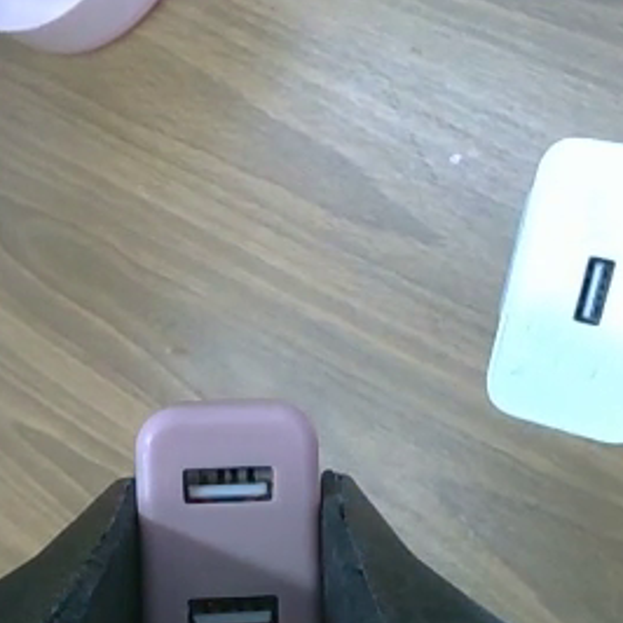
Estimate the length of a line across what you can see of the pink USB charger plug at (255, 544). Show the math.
True size ≈ 2.4 cm
Edge pixels: (141, 549), (317, 542)
Size in pixels = √((317 − 141)² + (549 − 542)²) = 176 px
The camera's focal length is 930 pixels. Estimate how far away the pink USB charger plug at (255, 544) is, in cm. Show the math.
Distance = focal length × true size ÷ size in pixels = 930 × 2.4 ÷ 176 = 12.7 cm
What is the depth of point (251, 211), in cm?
29.9
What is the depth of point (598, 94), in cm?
24.7
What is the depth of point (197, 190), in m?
0.309
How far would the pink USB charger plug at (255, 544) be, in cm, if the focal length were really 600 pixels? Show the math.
Distance = focal length × true size ÷ size in pixels = 600 × 2.4 ÷ 176 = 8.2 cm
